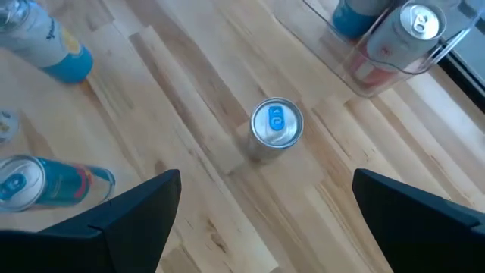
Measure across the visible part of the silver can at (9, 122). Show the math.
Physical span ≈ 4.2 cm
Opposite edges: (9, 111), (9, 139)
Apparent span = 139 − 111 = 28 px
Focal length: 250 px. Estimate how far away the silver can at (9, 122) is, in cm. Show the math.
Distance from the camera = focal length × physical span / apparent span = 250 × 4.2 / 28 = 37.5 cm
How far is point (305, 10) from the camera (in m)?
0.428
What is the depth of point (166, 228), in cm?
9.2
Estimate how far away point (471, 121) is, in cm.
39.3
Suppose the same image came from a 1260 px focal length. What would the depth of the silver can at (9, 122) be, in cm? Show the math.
Distance from the camera = focal length × physical span / apparent span = 1260 × 4.2 / 28 = 189.0 cm
